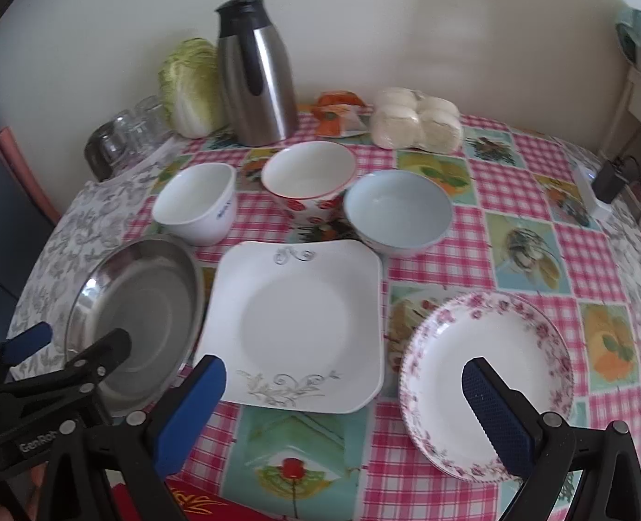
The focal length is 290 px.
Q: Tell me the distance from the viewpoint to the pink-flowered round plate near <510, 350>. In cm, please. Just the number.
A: 22.8
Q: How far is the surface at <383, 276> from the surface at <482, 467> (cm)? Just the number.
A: 21.9
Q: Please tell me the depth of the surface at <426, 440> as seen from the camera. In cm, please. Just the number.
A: 18.7
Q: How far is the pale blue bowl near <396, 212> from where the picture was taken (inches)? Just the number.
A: 12.4
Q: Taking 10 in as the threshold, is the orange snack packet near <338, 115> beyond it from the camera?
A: yes
